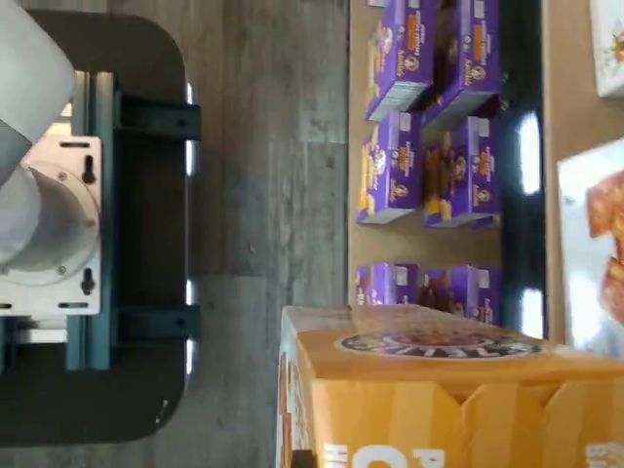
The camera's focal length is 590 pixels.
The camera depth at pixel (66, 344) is 635mm.
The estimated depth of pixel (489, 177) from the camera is 836mm.
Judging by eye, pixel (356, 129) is 1033mm from the camera.
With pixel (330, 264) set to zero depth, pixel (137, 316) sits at -403mm.
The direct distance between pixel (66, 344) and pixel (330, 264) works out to 529mm.
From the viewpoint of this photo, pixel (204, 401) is 1020mm away.
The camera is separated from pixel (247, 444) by 1024mm.
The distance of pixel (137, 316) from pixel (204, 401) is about 399mm.
